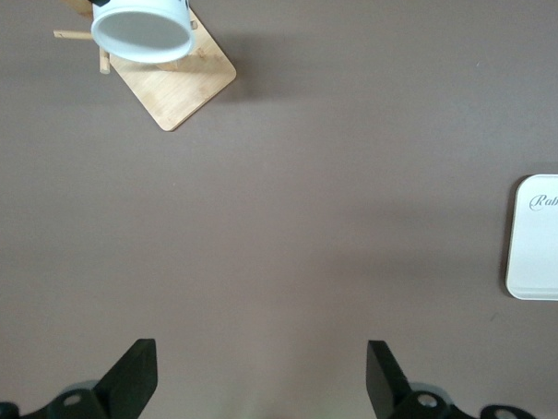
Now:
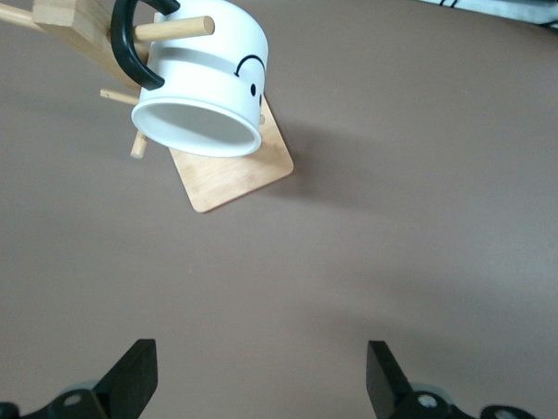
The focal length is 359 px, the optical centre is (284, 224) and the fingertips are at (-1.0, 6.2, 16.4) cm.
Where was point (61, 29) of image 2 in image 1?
out of view
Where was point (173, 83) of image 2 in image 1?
out of view
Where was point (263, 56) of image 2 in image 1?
out of view
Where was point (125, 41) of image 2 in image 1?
out of view
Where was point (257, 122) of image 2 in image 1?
[187, 22]
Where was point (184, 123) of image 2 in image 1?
[133, 38]
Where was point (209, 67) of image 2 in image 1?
out of view
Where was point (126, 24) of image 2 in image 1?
out of view
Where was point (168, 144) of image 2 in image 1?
[125, 59]
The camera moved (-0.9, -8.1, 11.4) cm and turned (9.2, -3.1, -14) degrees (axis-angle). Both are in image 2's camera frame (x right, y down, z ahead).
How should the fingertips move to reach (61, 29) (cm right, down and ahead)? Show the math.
Match in image 1: out of view, so can't triangulate
Depth ≈ 20.4 cm
Right of the camera ≈ -12.8 cm
Down from the camera ≈ -11.2 cm
Offset = (right, down, depth) - fingertips = (-12.8, -11.2, 20.4) - (-1.0, 6.2, 16.4) = (-11.8, -17.4, 4.0) cm
Between the fingers? no
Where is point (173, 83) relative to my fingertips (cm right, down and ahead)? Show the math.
Match in image 1: out of view, so can't triangulate
Depth ≈ 22.5 cm
Right of the camera = (x - centre x) * depth / focal length = (173 - 284) * 22.5 / 359 = -7.0 cm
Down from the camera = (y - centre y) * depth / focal length = (83 - 224) * 22.5 / 359 = -8.8 cm
Offset = (right, down, depth) - fingertips = (-7.0, -8.8, 22.5) - (-1.0, 6.2, 16.4) = (-6.0, -15.0, 6.1) cm
Between the fingers? no
